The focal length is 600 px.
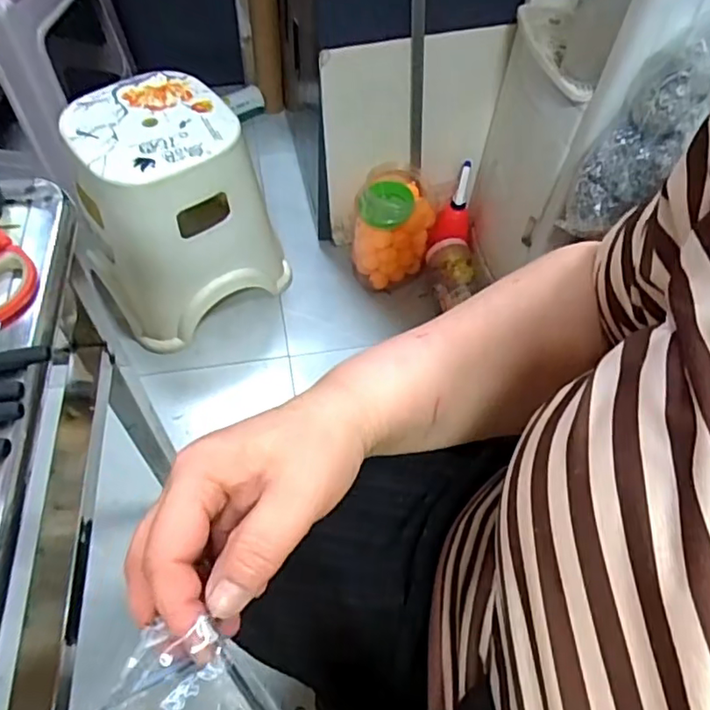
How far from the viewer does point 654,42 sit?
701mm

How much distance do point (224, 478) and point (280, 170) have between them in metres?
1.332

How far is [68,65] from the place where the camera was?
61.14 inches

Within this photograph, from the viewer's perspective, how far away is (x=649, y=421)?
0.182 meters

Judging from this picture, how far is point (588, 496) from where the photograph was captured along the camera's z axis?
0.186 meters

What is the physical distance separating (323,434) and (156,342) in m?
0.981

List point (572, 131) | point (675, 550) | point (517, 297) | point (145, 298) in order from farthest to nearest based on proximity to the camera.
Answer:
point (145, 298) > point (572, 131) > point (517, 297) > point (675, 550)

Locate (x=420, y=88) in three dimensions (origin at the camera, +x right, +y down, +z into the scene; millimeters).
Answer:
(127, -518, 1159)

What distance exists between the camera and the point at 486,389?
308 mm

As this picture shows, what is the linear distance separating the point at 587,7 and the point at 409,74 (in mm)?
397

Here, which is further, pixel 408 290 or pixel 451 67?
pixel 408 290

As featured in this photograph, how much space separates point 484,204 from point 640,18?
1.771 ft

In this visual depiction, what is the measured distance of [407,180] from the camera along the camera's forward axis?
3.917ft

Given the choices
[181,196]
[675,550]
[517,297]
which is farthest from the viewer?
[181,196]

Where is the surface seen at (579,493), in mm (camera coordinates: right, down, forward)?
(71, 44, 190)

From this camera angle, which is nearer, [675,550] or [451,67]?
[675,550]

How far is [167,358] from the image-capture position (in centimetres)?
114.9

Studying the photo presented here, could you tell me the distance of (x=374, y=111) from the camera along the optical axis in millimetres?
1196

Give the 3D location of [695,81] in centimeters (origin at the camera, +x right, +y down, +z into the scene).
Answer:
(38.2, -30.6, 67.0)

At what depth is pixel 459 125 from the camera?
1313 mm

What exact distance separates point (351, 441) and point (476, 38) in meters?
0.976

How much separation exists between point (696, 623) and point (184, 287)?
3.411 ft

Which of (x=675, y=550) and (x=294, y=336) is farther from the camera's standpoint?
(x=294, y=336)
